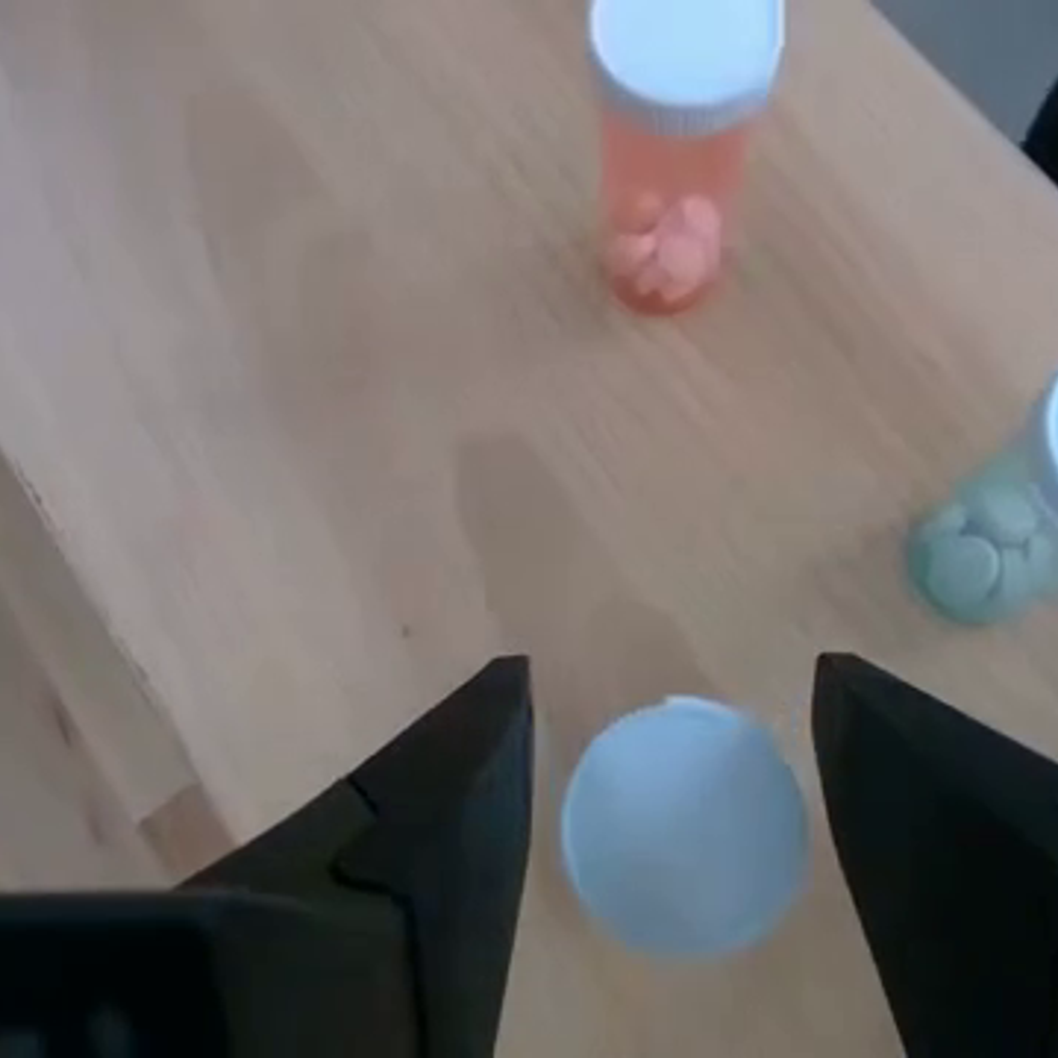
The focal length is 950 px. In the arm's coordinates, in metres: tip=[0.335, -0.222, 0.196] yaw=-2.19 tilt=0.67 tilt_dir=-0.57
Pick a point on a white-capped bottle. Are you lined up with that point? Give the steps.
White-capped bottle: pixel (686, 830)
Going straight down, the gripper lands at: (690, 695)
Gap right in the picture ≈ -0.002 m
Gap up in the picture ≈ -0.015 m
Picture right, in the arm's axes = (cos(yaw), sin(yaw)) = (cos(-2.19), sin(-2.19)) = (-0.580, -0.814)
Picture up, in the arm's axes = (-sin(yaw), cos(yaw)) = (0.814, -0.580)
Move = gap right · picture right + gap up · picture up = -0.002 · (-0.580, -0.814) + (-0.015) · (0.814, -0.580) = (-0.011, 0.010) m
New position = tip + move = (0.335, -0.222) + (-0.011, 0.010) = (0.324, -0.212) m
Length of the move = √((-0.011)² + 0.010²) = 0.015 m
Lined up (within 0.02 m)? 0.015 < 0.02, so yes
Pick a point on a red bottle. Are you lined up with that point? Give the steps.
Red bottle: pixel (674, 177)
Going straight down, the gripper lands at: (690, 695)
Gap right in the picture ≈ -0.001 m
Gap up in the picture ≈ 0.077 m
Picture right, in the arm's axes = (cos(yaw), sin(yaw)) = (cos(-2.19), sin(-2.19)) = (-0.580, -0.814)
Picture up, in the arm's axes = (-sin(yaw), cos(yaw)) = (0.814, -0.580)
Move = gap right · picture right + gap up · picture up = -0.001 · (-0.580, -0.814) + 0.077 · (0.814, -0.580) = (0.063, -0.044) m
New position = tip + move = (0.335, -0.222) + (0.063, -0.044) = (0.398, -0.266) m
Length of the move = √(0.063² + (-0.044)²) = 0.077 m
Lined up (within 0.02 m)? 0.077 ≥ 0.02, so no
